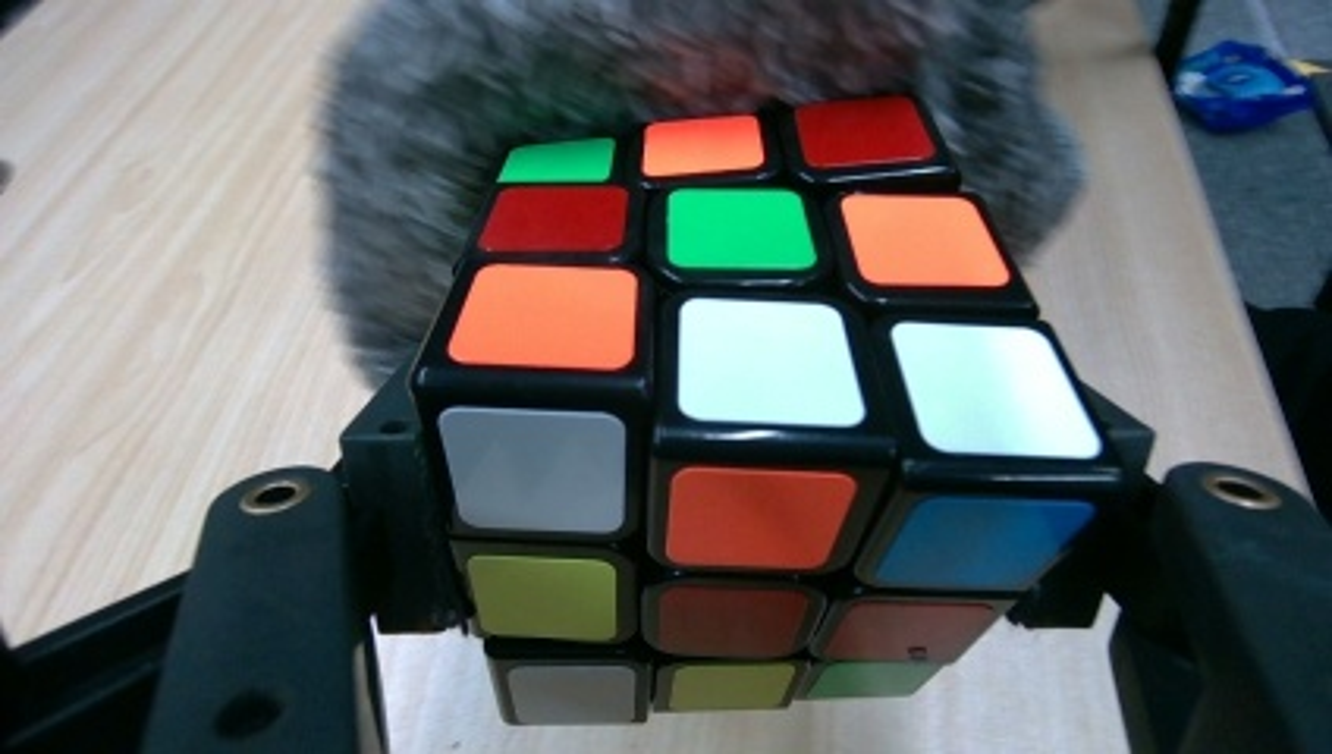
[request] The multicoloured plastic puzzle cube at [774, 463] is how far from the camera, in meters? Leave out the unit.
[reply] 0.061
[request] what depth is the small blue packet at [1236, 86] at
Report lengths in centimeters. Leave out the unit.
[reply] 114.5
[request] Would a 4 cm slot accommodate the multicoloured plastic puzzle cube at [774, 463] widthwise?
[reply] No
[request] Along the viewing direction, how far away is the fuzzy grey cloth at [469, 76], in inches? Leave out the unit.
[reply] 3.9
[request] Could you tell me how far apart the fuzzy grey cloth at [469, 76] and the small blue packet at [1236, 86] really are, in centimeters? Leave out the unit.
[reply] 151.1
